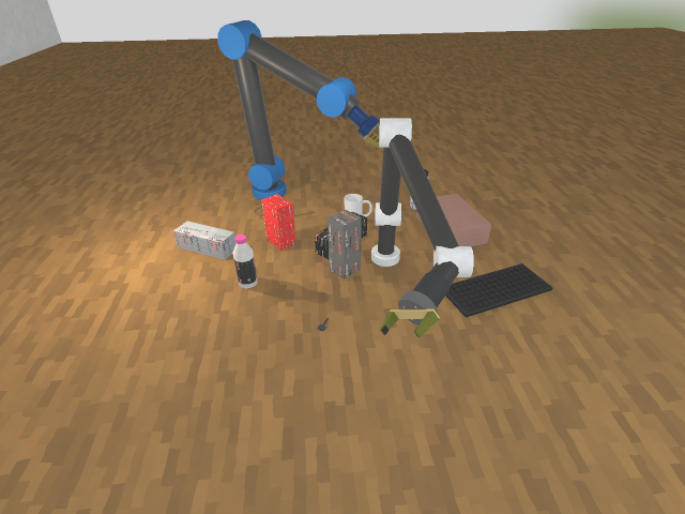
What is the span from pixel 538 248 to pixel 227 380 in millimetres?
1071

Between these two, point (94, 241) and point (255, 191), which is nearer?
point (94, 241)

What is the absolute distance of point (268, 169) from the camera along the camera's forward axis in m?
1.671

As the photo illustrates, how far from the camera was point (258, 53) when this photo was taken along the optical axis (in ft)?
4.738

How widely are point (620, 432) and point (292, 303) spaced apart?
82.5 centimetres

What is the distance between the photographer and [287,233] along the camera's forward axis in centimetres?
143.0

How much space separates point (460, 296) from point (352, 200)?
1.843 ft

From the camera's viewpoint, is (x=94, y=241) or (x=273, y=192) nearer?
(x=94, y=241)

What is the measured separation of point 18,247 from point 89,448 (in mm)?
947

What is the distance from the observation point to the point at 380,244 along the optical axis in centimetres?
134.8

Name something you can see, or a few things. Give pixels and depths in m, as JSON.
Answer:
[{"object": "keyboard", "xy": [496, 289], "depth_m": 1.244}, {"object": "box", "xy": [345, 243], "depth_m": 1.247}, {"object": "bottle", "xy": [244, 262], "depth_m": 1.234}]

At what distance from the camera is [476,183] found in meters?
1.850

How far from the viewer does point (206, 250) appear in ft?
4.648

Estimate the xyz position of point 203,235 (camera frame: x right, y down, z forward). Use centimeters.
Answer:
(-45.3, -7.2, 140.5)

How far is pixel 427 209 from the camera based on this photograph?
0.980m

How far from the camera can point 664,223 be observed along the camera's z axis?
1567 mm

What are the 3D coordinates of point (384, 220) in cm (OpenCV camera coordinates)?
(12.5, -11.0, 127.7)

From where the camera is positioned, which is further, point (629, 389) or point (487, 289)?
point (487, 289)
